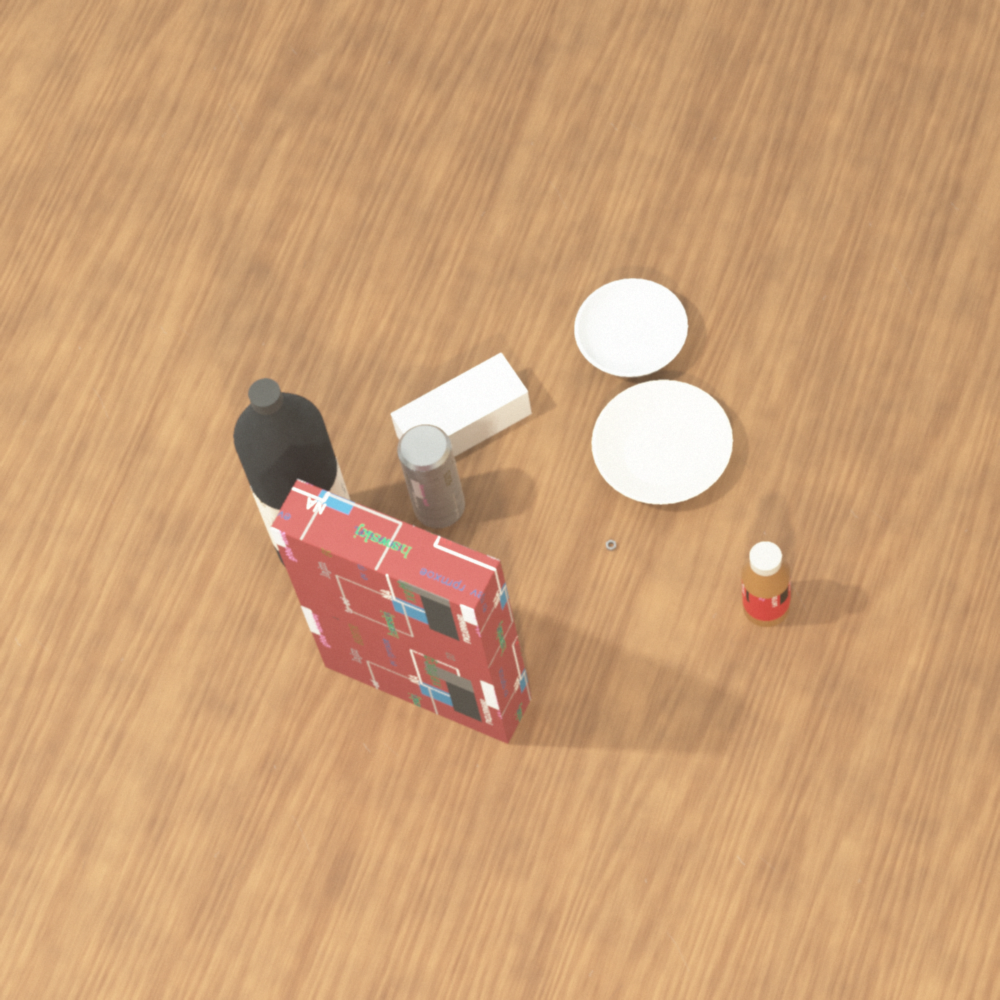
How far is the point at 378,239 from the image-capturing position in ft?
9.22

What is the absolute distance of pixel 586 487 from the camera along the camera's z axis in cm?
264.7

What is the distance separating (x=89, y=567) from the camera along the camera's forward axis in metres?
2.66

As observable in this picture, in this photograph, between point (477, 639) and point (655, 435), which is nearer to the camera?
point (477, 639)

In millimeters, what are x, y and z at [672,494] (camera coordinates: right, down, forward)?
(175, -6, 2616)

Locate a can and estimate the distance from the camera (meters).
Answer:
(431, 475), 2.536 meters

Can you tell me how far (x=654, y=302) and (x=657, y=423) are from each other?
14.1 cm

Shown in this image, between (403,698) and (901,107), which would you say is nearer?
(403,698)

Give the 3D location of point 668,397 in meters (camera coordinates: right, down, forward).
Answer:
(0.174, -0.106, 2.669)

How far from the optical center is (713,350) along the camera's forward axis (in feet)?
8.88

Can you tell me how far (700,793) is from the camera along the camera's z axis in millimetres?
2485

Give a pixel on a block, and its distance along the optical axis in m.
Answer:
[470,405], 2.650 m

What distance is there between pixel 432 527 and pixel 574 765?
0.30m

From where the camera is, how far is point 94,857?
8.255 ft

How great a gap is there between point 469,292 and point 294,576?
50.5 cm

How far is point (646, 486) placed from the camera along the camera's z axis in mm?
2633

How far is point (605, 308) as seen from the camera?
2.73 meters

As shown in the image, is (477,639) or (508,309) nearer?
(477,639)

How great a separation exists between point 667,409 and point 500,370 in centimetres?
17.7
